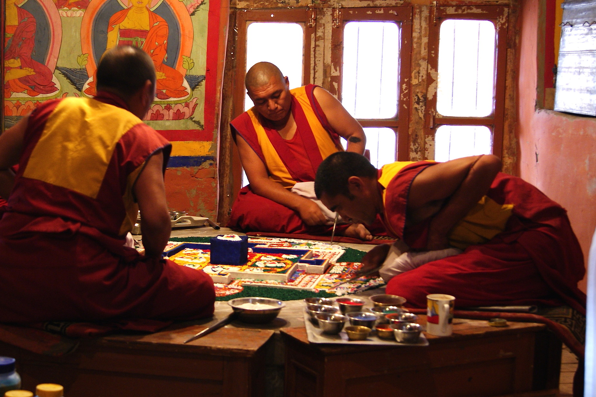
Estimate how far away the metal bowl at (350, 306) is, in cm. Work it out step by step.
Edge pixels: (338, 306), (365, 302)
True span ≈ 7.8 cm
Span in the image = √((365 − 338)² + (306 − 302)²) = 27 px
Focal length ≈ 1110 px
Depth = focal length × true span ÷ span in the image = 1110 × 7.8 ÷ 27 = 320.7 cm
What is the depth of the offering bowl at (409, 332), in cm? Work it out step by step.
Edge pixels: (393, 331), (421, 331)
True span ≈ 7.4 cm
Span in the image = 421 − 393 = 28 px
Depth = focal length × true span ÷ span in the image = 1110 × 7.4 ÷ 28 = 293.4 cm
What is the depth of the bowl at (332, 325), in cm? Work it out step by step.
Edge pixels: (316, 319), (346, 319)
True span ≈ 8.0 cm
Span in the image = 346 − 316 = 30 px
Depth = focal length × true span ÷ span in the image = 1110 × 8.0 ÷ 30 = 296.0 cm
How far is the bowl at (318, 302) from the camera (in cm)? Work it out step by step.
Edge pixels: (306, 305), (334, 301)
True span ≈ 7.9 cm
Span in the image = √((334 − 306)² + (305 − 301)²) = 28 px
Depth = focal length × true span ÷ span in the image = 1110 × 7.9 ÷ 28 = 313.2 cm
